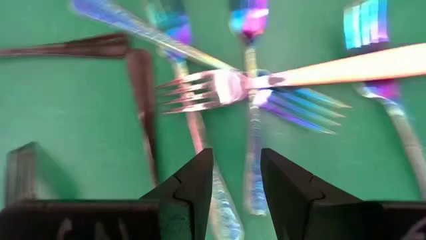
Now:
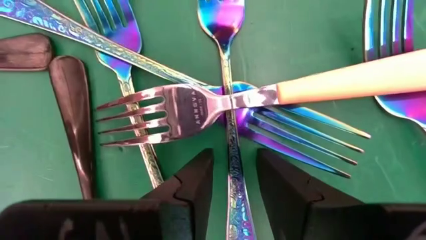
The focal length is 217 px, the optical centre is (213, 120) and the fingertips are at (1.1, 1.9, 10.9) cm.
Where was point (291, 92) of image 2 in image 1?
[297, 77]
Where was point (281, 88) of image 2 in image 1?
[290, 74]
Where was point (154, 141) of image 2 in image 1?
[199, 108]
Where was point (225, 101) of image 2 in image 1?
[252, 82]
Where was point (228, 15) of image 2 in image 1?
[255, 19]
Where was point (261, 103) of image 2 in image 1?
[276, 84]
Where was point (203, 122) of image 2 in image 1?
[235, 96]
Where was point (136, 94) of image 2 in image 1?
[188, 76]
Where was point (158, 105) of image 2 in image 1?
[203, 84]
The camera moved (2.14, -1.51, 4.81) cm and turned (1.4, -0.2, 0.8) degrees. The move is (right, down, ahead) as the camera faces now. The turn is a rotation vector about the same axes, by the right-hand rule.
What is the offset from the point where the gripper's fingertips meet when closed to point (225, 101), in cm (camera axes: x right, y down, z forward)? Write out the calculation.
Match in image 1: (252, 82)
Lens distortion: small
With the camera's turn undone = (252, 82) rotated by (-1.4, 0.2, -0.8) degrees = (252, 87)
Shift in x = 252 - 225 = 27 px
Pixels from centre = 252 - 213 = 39 px
Depth = (focal length * move right - pixels from centre * move ahead) / shift = (217 * 2.14 - 39 * 4.81) / 27 = (464.38 - 187.59) / 27 = 276.79 / 27 = 10.3 cm
Right of the camera = (x - centre x) * depth / focal length = (225 - 213) * 10.3 / 217 = 0.6 cm
Down from the camera = (y - centre y) * depth / focal length = (101 - 120) * 10.3 / 217 = -0.9 cm
From the fingertips = (right, down, depth) - fingertips = (0.6, -0.9, 10.3) - (1.1, 1.9, 10.9) = (-0.5, -2.8, -0.6) cm
If I closed now, would that point be between the fingertips? no
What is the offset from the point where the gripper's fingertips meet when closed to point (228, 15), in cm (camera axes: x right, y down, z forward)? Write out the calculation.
Match in image 1: (255, 19)
Lens distortion: small
With the camera's turn undone = (255, 19) rotated by (-1.4, 0.2, -0.8) degrees = (254, 25)
Shift in x = 254 - 228 = 26 px
Pixels from centre = 254 - 213 = 41 px
Depth = (focal length * move right - pixels from centre * move ahead) / shift = (217 * 2.14 - 41 * 4.81) / 26 = (464.38 - 197.21) / 26 = 267.17 / 26 = 10.3 cm
Right of the camera = (x - centre x) * depth / focal length = (228 - 213) * 10.3 / 217 = 0.7 cm
Down from the camera = (y - centre y) * depth / focal length = (15 - 120) * 10.3 / 217 = -5.0 cm
From the fingertips = (right, down, depth) - fingertips = (0.7, -5.0, 10.3) - (1.1, 1.9, 10.9) = (-0.4, -6.9, -0.6) cm
If I closed now, would that point be between the fingertips? no
